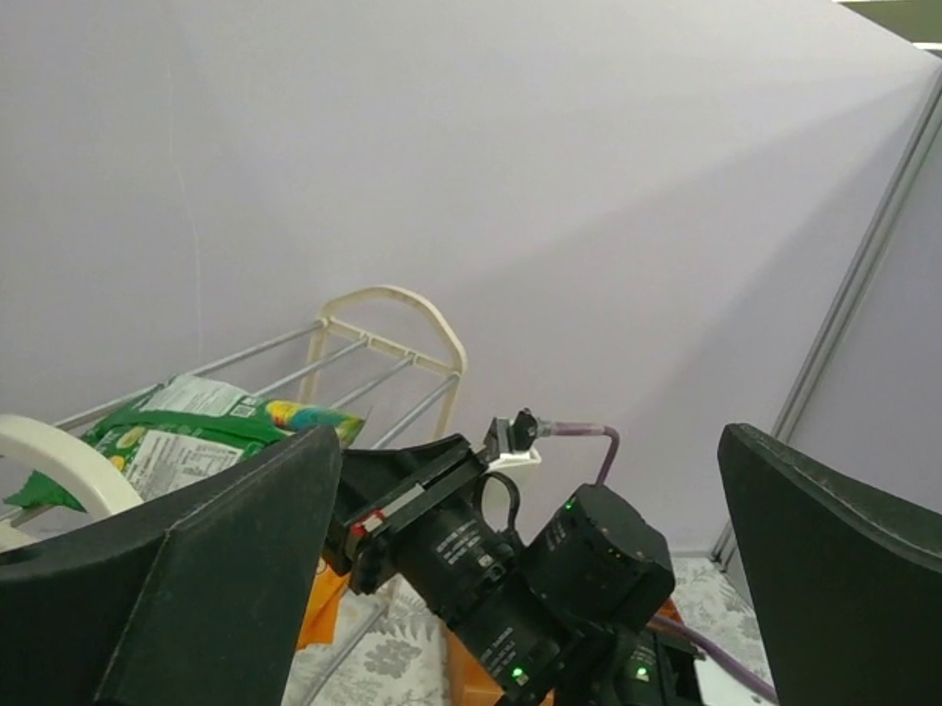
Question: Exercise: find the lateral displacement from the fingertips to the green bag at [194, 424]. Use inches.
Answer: About 8.3 inches left, I think.

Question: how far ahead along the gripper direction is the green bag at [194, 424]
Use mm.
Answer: Still 140 millimeters.

